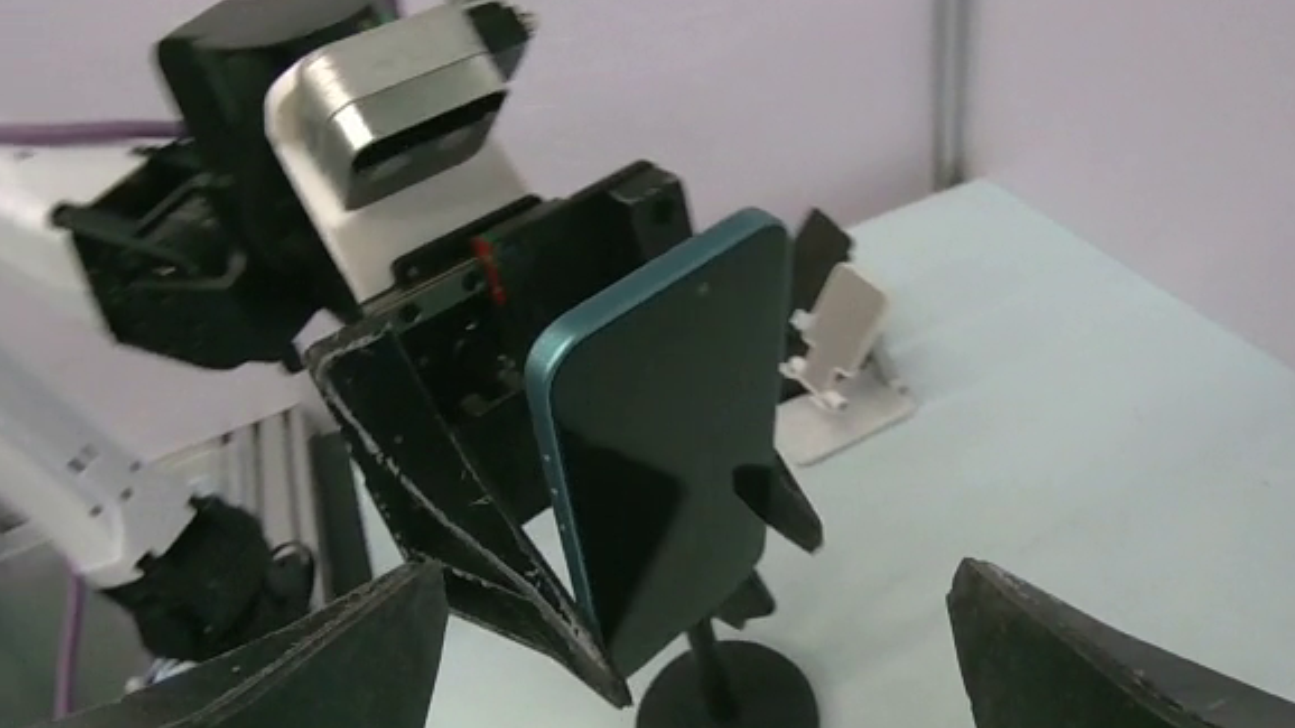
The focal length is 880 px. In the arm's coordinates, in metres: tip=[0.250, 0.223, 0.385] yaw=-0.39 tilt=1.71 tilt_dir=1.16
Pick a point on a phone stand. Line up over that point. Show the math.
Phone stand: at (727, 722)
Spot straight below the gripper: below the picture
Offset right in the picture: about -0.039 m
Offset up in the picture: about 0.187 m
Picture right, in the arm's axes = (cos(yaw), sin(yaw)) = (cos(-0.39), sin(-0.39)) = (0.925, -0.380)
Picture up, in the arm's axes = (-sin(yaw), cos(yaw)) = (0.380, 0.925)
Move = offset right * picture right + offset up * picture up = -0.039 * (0.925, -0.380) + 0.187 * (0.380, 0.925) = (0.035, 0.188) m
New position = tip + move = (0.250, 0.223) + (0.035, 0.188) = (0.285, 0.411) m
Distance to move = sqrt(0.035^2 + 0.188^2) = 0.191 m
Lined up before the move (within 0.02 m)? 0.191 >= 0.02, so no
